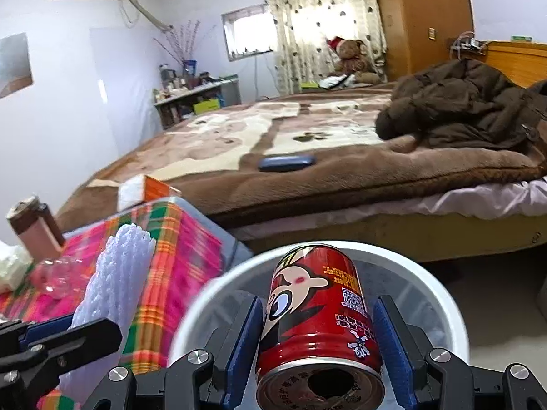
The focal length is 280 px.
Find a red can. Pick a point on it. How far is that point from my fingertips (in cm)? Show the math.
Where the fingertips would meet: pixel (315, 312), depth: about 12.9 cm
Red can: pixel (320, 359), depth: about 8.1 cm
Ahead = object depth - fingertip depth = 8.1 - 12.9 = -4.8 cm
Right of the fingertips: about 0.1 cm
Down from the fingertips: about 0.2 cm
Total distance = sqrt(ahead^2 + right^2 + down^2) = sqrt((-4.8)^2 + 0.1^2 + 0.2^2) = 4.8 cm
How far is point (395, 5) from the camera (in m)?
1.416
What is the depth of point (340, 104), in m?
1.289
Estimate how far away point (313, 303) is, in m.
0.105
